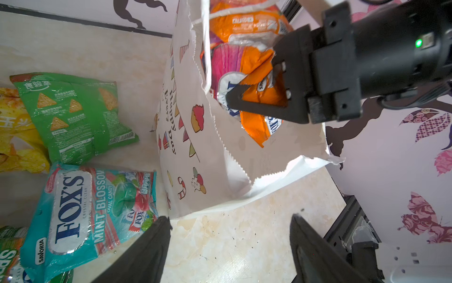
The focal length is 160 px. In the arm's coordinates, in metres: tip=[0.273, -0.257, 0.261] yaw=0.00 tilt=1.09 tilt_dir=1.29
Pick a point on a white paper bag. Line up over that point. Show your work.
White paper bag: at (201, 129)
Where the gripper would land: (162, 236)
Error right in the picture ~ -0.018 m (measured parallel to the ground, though from here the point appears right of the landing spot)
Error up in the picture ~ 0.065 m
Picture right, in the arm's axes = (cos(yaw), sin(yaw)) = (cos(0.00), sin(0.00)) = (1.000, 0.000)
Picture up, in the arm's axes = (-sin(yaw), cos(yaw)) = (0.000, 1.000)
Move = error right * picture right + error up * picture up = -0.018 * (1.000, 0.000) + 0.065 * (0.000, 1.000) = (-0.018, 0.065) m
New position = tip + move = (0.273, -0.257) + (-0.018, 0.065) = (0.255, -0.192) m
Distance to move = sqrt((-0.018)**2 + 0.065**2) = 0.067 m
Lined up before moving (within 0.02 m)? 0.067 >= 0.02, so no
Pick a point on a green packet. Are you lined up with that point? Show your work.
Green packet: at (71, 104)
Where the gripper would land: (162, 236)
Error right in the picture ~ -0.180 m
Error up in the picture ~ 0.166 m
Picture right, in the arm's axes = (cos(yaw), sin(yaw)) = (cos(0.00), sin(0.00)) = (1.000, 0.000)
Picture up, in the arm's axes = (-sin(yaw), cos(yaw)) = (0.000, 1.000)
Move = error right * picture right + error up * picture up = -0.180 * (1.000, 0.000) + 0.166 * (0.000, 1.000) = (-0.180, 0.166) m
New position = tip + move = (0.273, -0.257) + (-0.180, 0.166) = (0.093, -0.091) m
Distance to move = sqrt((-0.180)**2 + 0.166**2) = 0.245 m
Lined up (within 0.02 m)? 0.245 >= 0.02, so no
